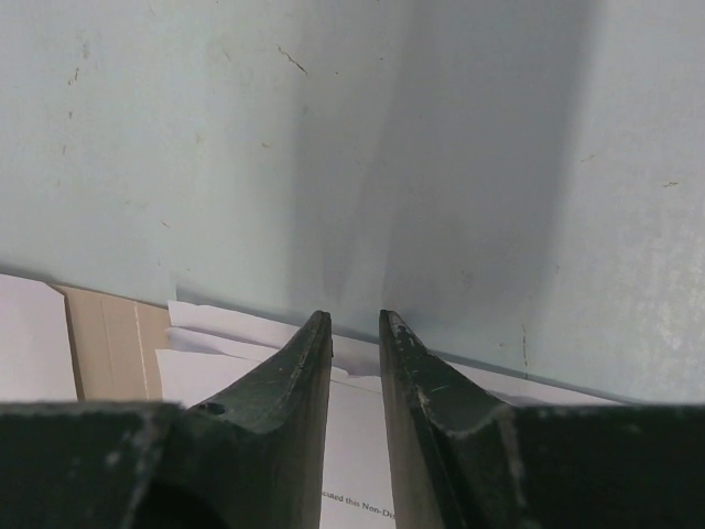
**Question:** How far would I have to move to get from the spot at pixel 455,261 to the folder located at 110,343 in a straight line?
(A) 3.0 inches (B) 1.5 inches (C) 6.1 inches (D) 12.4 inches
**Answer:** C

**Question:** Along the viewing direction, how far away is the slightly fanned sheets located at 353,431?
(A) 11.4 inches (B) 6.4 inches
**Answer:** B

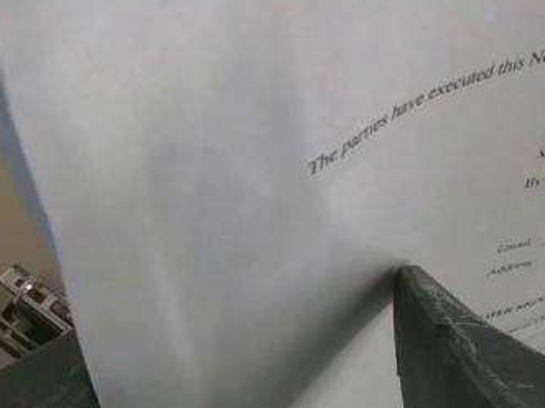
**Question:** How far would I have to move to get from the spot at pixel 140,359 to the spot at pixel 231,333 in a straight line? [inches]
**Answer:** 0.6 inches

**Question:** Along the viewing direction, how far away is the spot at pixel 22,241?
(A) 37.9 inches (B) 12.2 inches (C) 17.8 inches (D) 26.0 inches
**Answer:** B

